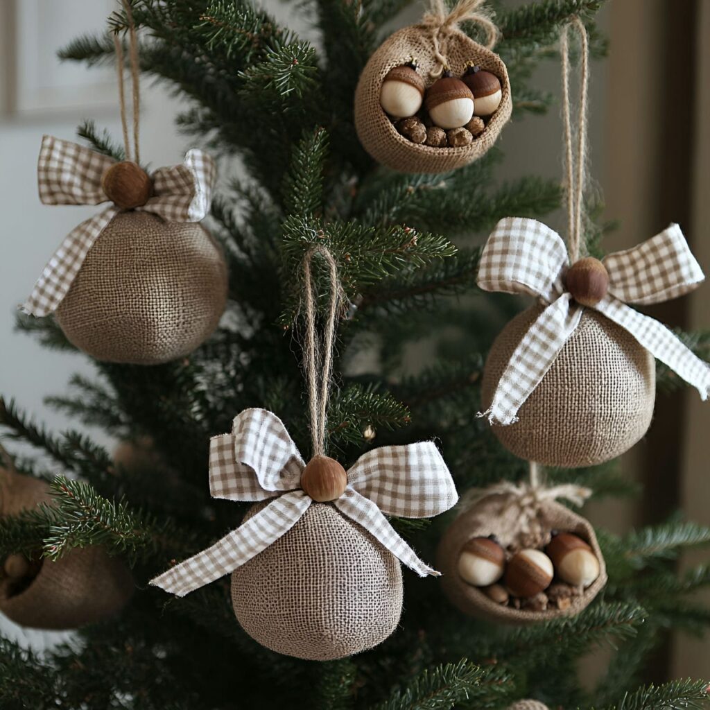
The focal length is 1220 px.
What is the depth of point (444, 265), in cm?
69.4
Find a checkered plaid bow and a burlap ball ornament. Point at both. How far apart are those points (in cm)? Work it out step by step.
Checkered plaid bow: pixel (278, 481), depth ≈ 57.4 cm
Burlap ball ornament: pixel (513, 535), depth ≈ 67.5 cm
Difference across the image ≈ 13.0 cm
Depth difference = 67.5 - 57.4 = 10.1 cm
Total distance = √(difference across the image² + depth difference²) = √(13.0² + 10.1²) = 16.5 cm
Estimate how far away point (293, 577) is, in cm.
55.2
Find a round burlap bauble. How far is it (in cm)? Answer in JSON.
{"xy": [319, 589], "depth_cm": 54.9}
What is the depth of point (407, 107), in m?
0.590
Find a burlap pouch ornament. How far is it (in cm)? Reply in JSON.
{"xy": [315, 525], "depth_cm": 55.8}
